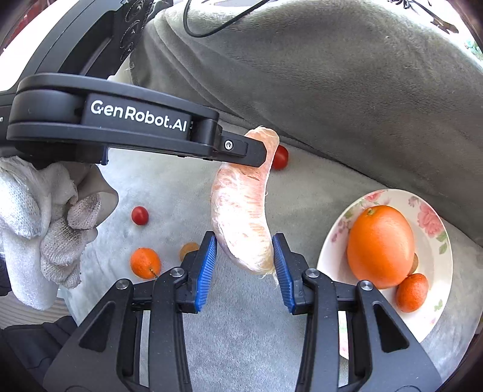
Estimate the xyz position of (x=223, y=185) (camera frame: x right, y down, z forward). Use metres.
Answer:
(-0.013, -0.003, 0.129)

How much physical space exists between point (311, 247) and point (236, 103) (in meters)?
0.20

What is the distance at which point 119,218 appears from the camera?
0.770 feet

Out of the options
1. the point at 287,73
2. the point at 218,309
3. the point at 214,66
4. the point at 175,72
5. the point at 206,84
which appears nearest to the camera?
the point at 287,73

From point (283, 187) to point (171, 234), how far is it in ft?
0.47

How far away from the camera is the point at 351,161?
0.19m

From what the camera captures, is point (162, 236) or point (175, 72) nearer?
point (162, 236)

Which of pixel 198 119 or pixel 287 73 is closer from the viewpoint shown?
pixel 198 119

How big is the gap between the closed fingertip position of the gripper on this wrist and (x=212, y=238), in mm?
27

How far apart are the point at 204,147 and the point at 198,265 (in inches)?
2.19

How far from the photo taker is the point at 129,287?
62 mm

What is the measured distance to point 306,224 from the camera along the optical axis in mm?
183

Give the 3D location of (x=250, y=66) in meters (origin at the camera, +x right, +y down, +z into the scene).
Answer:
(0.007, -0.121, 0.153)

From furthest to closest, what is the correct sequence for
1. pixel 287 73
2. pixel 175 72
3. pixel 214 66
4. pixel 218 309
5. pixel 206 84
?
1. pixel 175 72
2. pixel 206 84
3. pixel 214 66
4. pixel 218 309
5. pixel 287 73

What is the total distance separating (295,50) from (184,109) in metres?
0.12

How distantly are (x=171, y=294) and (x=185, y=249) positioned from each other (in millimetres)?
120

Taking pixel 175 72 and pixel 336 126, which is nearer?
pixel 336 126

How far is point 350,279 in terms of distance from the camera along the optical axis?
0.14 meters

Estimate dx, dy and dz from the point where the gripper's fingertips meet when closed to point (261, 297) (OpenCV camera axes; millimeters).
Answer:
(18, 66, 28)

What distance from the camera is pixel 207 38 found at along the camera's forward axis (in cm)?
13.3

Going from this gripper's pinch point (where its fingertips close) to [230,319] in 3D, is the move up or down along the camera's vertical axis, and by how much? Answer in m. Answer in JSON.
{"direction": "down", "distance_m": 0.091}

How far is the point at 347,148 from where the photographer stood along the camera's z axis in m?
0.18

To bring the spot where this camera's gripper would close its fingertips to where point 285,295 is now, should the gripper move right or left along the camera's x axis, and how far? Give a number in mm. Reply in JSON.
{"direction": "right", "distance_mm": 19}

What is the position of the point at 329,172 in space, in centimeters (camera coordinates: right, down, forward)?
(10.4, -2.2, 20.5)

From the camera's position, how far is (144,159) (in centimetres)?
28.2

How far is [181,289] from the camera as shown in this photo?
0.07 metres

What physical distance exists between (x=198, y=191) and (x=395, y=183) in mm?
247
